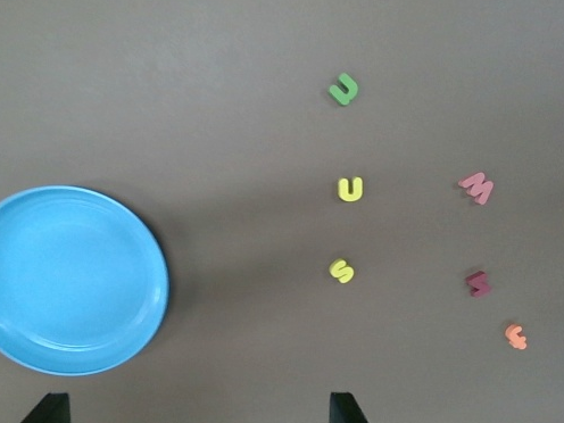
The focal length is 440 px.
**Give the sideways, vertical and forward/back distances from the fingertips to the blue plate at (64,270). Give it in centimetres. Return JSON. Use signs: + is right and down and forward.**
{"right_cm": -15.7, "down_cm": -0.3, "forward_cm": 28.2}

